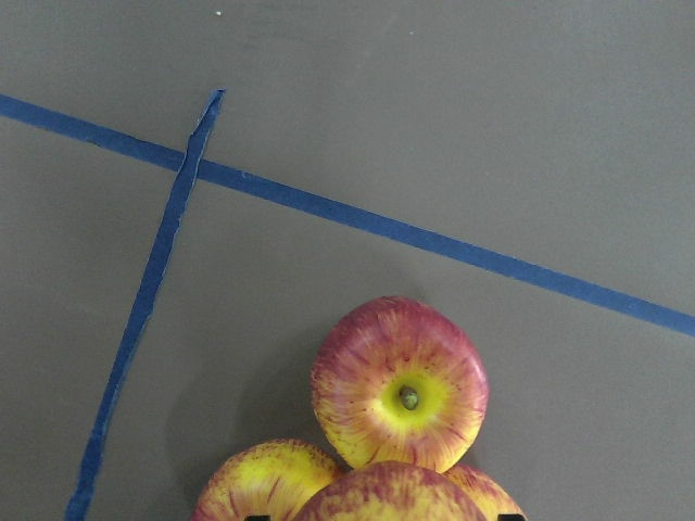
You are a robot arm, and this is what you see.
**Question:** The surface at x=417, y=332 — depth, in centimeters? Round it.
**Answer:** 18 cm

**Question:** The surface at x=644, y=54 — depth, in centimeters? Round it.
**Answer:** 25 cm

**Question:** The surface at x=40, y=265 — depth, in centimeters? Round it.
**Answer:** 24 cm

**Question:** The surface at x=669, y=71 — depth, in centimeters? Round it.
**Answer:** 25 cm

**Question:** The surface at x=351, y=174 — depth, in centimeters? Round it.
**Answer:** 24 cm

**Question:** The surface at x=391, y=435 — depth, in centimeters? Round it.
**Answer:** 18 cm

